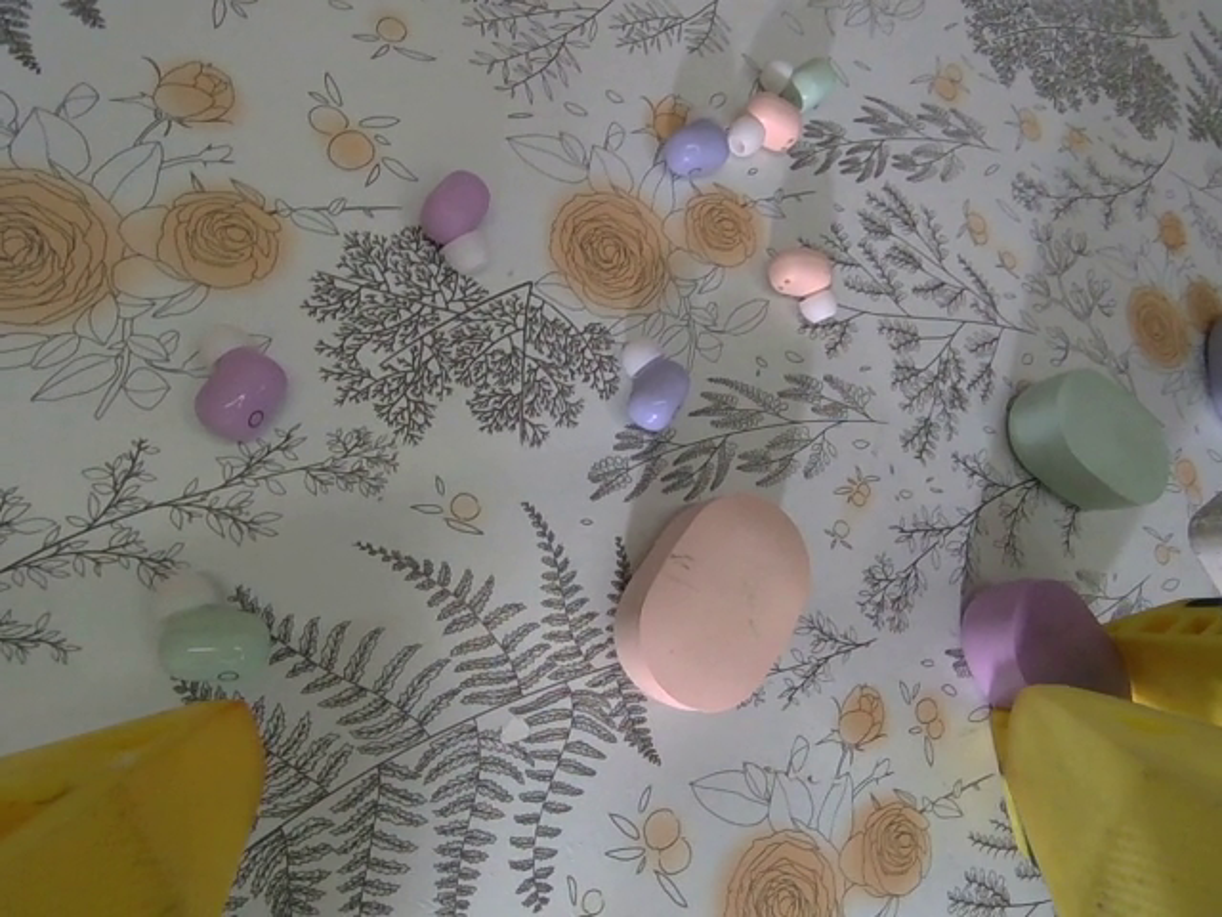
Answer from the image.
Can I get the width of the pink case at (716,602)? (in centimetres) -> 4.4 cm
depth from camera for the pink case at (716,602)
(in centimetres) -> 18.7 cm
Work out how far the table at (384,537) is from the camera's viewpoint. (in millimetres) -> 185 mm
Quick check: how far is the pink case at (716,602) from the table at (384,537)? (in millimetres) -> 85 mm
